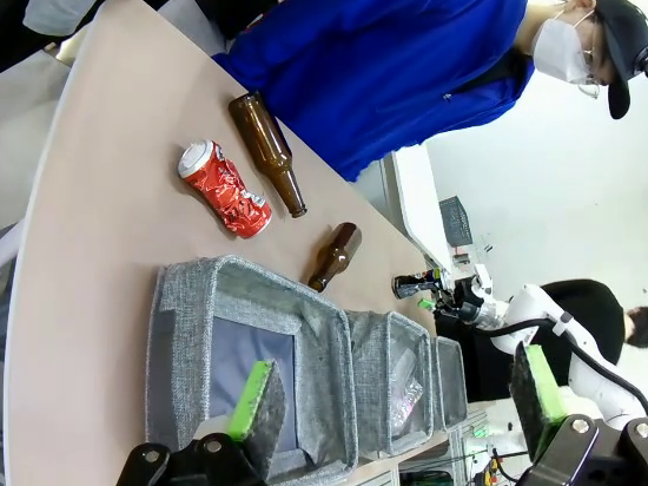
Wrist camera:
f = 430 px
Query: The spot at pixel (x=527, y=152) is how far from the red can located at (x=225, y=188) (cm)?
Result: 307.6 centimetres.
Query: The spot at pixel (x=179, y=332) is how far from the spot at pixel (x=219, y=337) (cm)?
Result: 10.2 centimetres.
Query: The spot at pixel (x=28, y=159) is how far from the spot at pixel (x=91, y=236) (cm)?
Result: 106.1 centimetres.
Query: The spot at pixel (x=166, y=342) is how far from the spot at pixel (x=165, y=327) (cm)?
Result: 1.4 centimetres.
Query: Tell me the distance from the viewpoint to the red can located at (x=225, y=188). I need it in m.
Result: 0.466 metres.
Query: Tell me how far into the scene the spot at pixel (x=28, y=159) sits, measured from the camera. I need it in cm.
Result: 108.5 centimetres.
